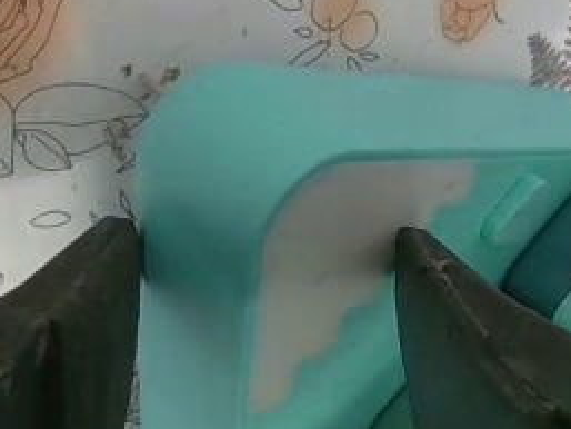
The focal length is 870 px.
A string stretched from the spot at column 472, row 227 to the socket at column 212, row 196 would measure 5.5 centimetres.
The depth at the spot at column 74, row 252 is 12.7 centimetres.
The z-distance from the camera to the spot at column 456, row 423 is 9.9 centimetres.
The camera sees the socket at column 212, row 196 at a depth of 13.0 centimetres.
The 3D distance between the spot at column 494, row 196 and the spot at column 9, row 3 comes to 9.1 centimetres.
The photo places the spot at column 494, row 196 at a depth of 15.9 centimetres.
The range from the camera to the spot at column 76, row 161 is 15.9 centimetres.
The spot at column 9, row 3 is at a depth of 13.9 centimetres.
